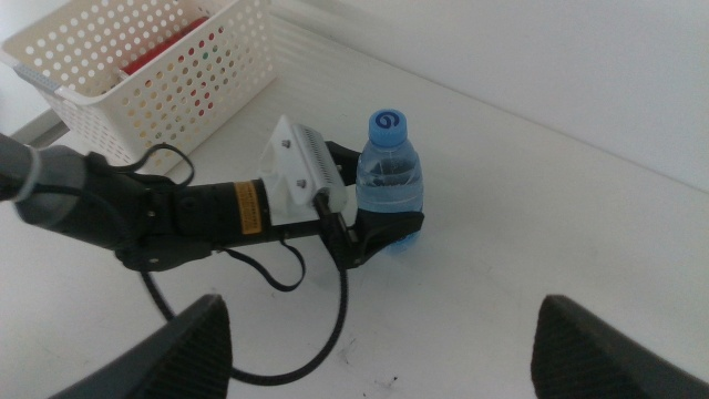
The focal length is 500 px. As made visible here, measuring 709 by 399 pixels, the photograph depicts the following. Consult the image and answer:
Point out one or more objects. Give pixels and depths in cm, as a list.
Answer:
- bottle [389, 176]: 43.3 cm
- dustbin [189, 94]: 58.0 cm

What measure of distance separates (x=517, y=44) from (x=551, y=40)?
1.52 inches

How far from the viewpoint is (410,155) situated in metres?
0.43

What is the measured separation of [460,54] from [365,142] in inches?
6.39

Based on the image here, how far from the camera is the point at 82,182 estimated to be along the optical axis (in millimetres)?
320

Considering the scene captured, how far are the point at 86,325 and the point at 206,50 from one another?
0.32 m

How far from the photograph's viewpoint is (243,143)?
631 millimetres

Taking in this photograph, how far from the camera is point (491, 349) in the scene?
1.484 ft

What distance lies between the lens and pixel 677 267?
49.4cm

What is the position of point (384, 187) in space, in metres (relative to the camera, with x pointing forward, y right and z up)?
(0.441, 0.033, 0.012)

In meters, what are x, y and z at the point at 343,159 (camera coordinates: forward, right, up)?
(0.479, -0.003, 0.041)

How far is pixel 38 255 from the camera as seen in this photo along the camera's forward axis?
0.54 metres

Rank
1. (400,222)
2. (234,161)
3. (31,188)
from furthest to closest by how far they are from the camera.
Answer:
(234,161)
(400,222)
(31,188)

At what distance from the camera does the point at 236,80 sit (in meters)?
0.64

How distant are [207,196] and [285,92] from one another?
328 mm

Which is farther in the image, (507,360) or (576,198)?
(576,198)

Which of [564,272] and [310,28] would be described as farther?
[310,28]

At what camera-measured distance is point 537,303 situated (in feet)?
1.57
